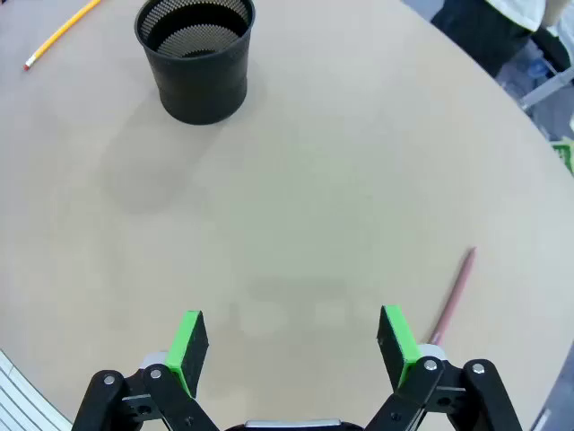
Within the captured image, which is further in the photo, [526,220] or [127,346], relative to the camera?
[526,220]

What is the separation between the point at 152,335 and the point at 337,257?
170 millimetres

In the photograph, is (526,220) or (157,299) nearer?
(157,299)

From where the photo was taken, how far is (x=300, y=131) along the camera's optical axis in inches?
11.26

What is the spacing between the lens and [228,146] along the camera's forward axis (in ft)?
0.900

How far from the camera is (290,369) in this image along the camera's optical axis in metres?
0.256

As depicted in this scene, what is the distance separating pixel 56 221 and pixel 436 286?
35.8 cm

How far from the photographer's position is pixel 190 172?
0.874 feet

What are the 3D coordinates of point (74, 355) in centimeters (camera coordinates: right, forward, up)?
(-18.7, 22.9, -11.5)

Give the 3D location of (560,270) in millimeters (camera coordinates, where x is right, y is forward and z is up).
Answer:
(360, 318, -61)

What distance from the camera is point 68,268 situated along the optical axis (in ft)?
0.783

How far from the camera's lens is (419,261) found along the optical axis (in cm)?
28.6

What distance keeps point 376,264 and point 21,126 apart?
0.380 metres

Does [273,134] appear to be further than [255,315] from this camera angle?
Yes

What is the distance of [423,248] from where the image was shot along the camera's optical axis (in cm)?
28.9

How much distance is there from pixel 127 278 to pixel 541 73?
234.5 cm

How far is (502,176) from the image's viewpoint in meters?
0.317
